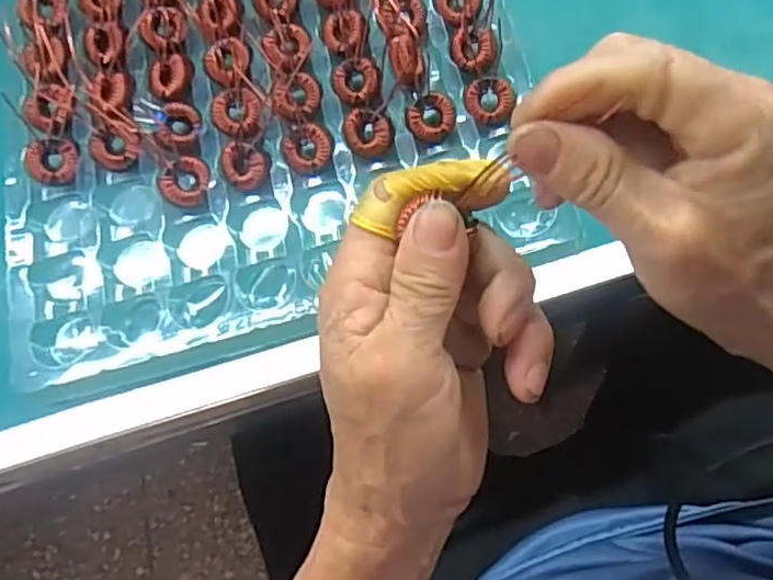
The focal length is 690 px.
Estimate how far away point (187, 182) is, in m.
0.36
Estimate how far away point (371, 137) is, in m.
0.36
